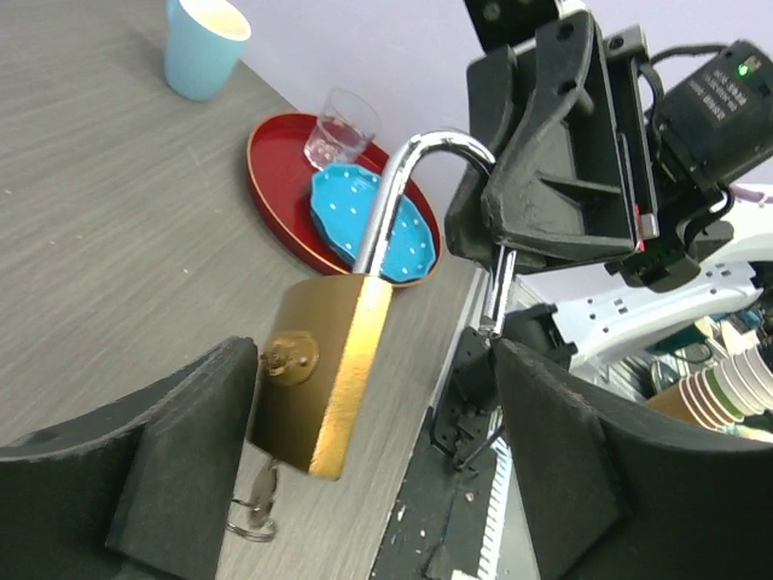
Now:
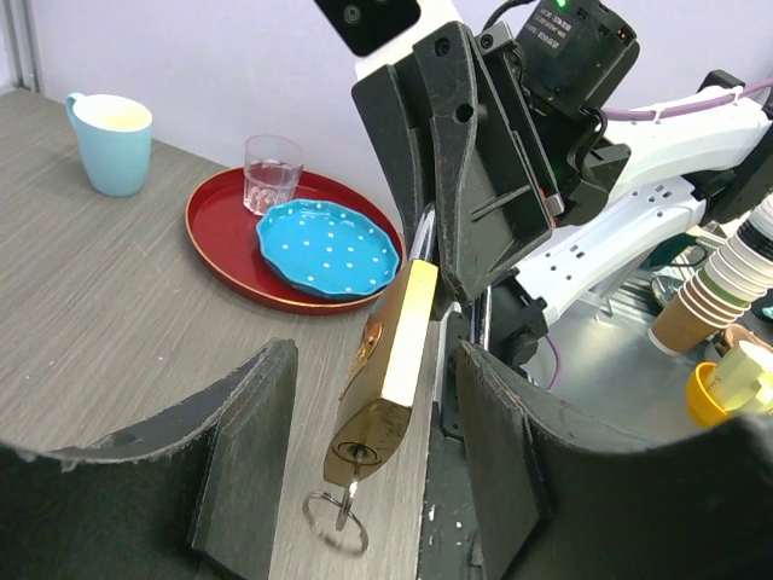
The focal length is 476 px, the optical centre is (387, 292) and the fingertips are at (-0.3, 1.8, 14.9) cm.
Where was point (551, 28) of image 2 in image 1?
[722, 96]
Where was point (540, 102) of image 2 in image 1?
[674, 163]
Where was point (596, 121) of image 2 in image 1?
[720, 197]
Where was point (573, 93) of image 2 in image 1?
[716, 168]
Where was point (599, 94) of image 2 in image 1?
[738, 173]
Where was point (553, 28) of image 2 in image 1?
[724, 96]
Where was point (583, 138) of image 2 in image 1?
[702, 210]
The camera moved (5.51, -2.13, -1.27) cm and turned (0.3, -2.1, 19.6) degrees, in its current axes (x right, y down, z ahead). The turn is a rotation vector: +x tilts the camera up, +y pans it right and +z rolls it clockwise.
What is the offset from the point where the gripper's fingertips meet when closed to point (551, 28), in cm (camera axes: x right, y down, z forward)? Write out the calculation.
Same point in image 1: (722, 96)
Lens distortion: small
Without the rotation = (722, 96) rotated by (-0.3, 2.1, -19.6) degrees = (660, -12)
Disparity in x = 660 - 551 = 109 px
Pixels from centre = 660 - 387 = 273 px
Depth = (focal length * move right - pixels from centre * move ahead) / disparity = (476 * 5.51 - 273 * (-1.27)) / 109 = (2622.76 - (-346.71)) / 109 = 2969.47 / 109 = 27.2 cm
Right of the camera ≈ 9.5 cm
Down from the camera ≈ -15.3 cm
From the fingertips = (right, down, depth) - fingertips = (9.5, -15.3, 27.2) - (-0.3, 1.8, 14.9) = (9.8, -17.1, 12.3) cm
Would closing now pinch that exact spot? no
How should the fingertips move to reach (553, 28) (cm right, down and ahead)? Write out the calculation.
Same point in image 1: (724, 96)
Lens distortion: small
Without the rotation = (724, 96) rotated by (-0.3, 2.1, -19.6) degrees = (662, -13)
Disparity in x = 662 - 553 = 109 px
Pixels from centre = 662 - 387 = 275 px
Depth = (focal length * move right - pixels from centre * move ahead) / disparity = (476 * 5.51 - 275 * (-1.27)) / 109 = (2622.76 - (-349.25)) / 109 = 2972.01 / 109 = 27.3 cm
Right of the camera ≈ 9.6 cm
Down from the camera ≈ -15.4 cm
From the fingertips = (right, down, depth) - fingertips = (9.6, -15.4, 27.3) - (-0.3, 1.8, 14.9) = (9.9, -17.2, 12.4) cm
Would closing now pinch that exact spot? no
